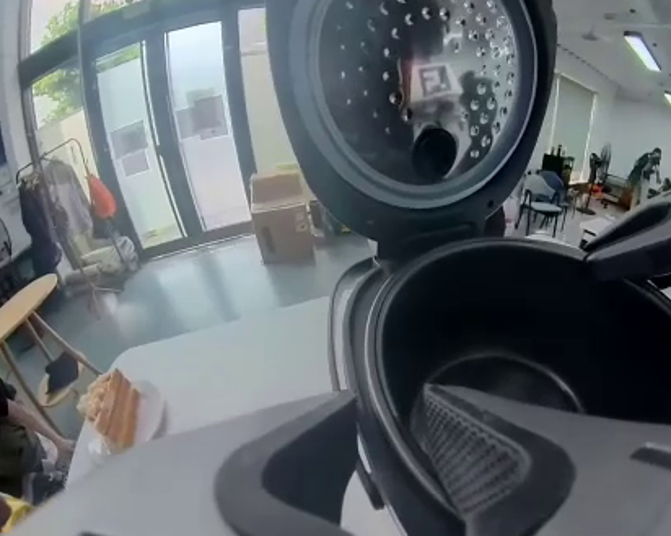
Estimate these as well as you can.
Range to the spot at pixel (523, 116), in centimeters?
Somewhere near 17.4 centimeters.

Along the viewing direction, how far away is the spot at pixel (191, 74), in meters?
The depth is 1.971 meters.

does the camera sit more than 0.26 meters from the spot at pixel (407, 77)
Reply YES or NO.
NO

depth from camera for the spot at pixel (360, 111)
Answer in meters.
Approximately 0.156 meters.

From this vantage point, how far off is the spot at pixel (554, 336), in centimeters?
Looks like 14.4 centimeters.

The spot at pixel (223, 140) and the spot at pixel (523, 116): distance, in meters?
It comes to 2.862 meters.

